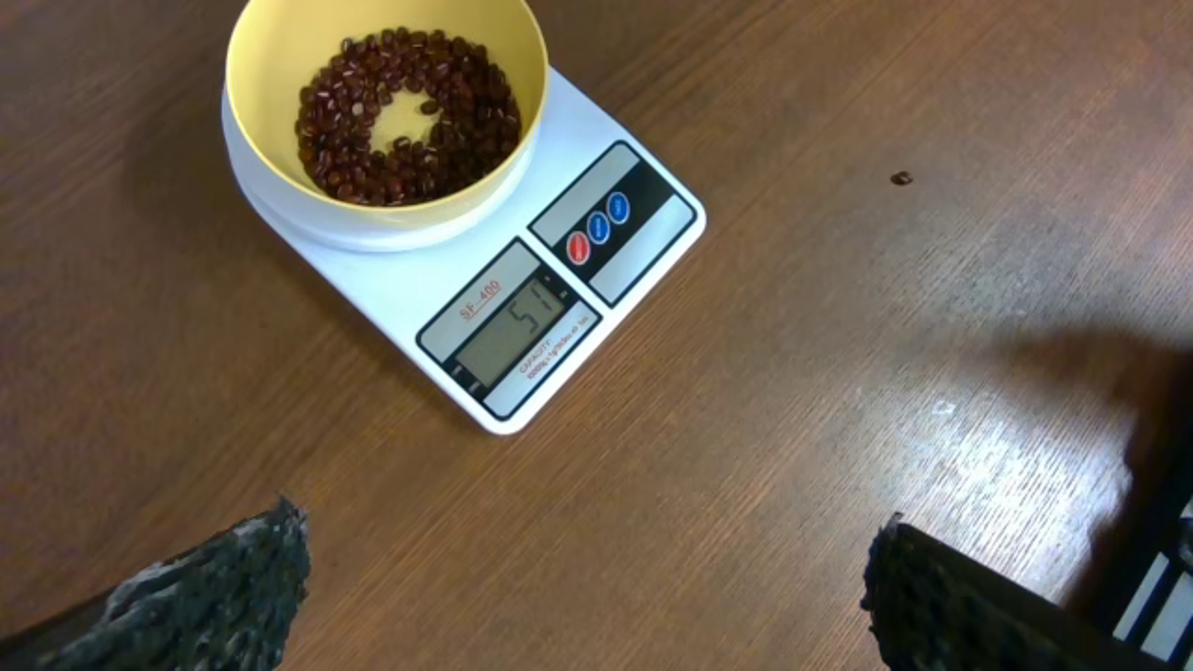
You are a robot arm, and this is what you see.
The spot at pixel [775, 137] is 0.0 cm above the table.
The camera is 29.1 cm above the table.
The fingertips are 19.1 cm off the table.
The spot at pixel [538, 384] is 1.6 cm above the table.
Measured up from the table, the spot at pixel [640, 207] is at 1.9 cm.
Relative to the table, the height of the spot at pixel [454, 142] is 4.4 cm.
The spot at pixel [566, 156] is 2.4 cm above the table.
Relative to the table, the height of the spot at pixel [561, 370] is 1.6 cm.
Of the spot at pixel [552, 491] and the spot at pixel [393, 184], the spot at pixel [393, 184] is higher.
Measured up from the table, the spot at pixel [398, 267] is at 2.5 cm.
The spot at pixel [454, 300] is 2.2 cm above the table.
